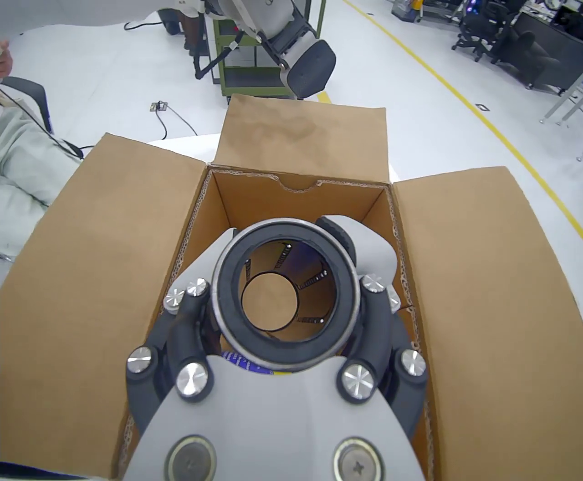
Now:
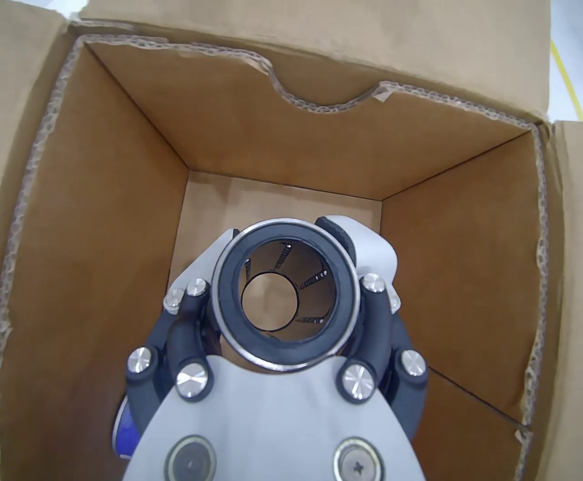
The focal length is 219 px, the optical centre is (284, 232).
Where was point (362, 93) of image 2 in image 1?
[313, 184]
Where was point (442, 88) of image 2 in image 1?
[340, 179]
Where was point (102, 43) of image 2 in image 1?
[219, 172]
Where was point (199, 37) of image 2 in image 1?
[253, 171]
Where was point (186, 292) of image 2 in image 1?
on the gripper
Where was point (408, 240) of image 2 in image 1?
hidden
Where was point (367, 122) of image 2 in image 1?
[318, 195]
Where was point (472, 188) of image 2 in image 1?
[373, 218]
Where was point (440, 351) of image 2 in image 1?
hidden
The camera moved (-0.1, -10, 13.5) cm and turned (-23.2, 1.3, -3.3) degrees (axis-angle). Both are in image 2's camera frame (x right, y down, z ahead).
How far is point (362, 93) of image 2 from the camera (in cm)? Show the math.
Same point in image 1: (313, 184)
Lens distortion: too large to triangulate
Estimated depth ≈ 10.6 cm
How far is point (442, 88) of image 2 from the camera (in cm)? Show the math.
Same point in image 1: (340, 179)
Lens distortion: too large to triangulate
Estimated depth ≈ 9.5 cm
